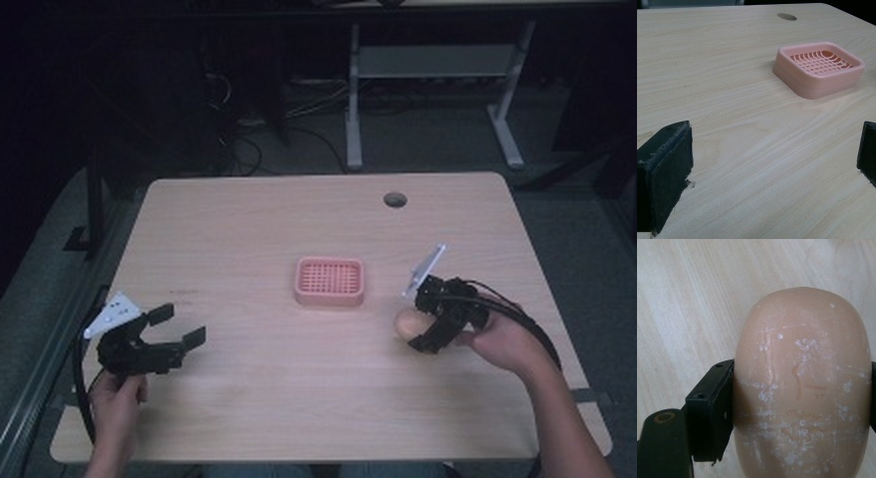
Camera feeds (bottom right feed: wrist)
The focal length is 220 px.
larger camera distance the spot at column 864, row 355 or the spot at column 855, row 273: spot at column 855, row 273
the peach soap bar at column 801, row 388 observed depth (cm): 6.6
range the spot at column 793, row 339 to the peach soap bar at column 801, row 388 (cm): 1.6
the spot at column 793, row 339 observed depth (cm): 6.8
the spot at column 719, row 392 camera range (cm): 7.1
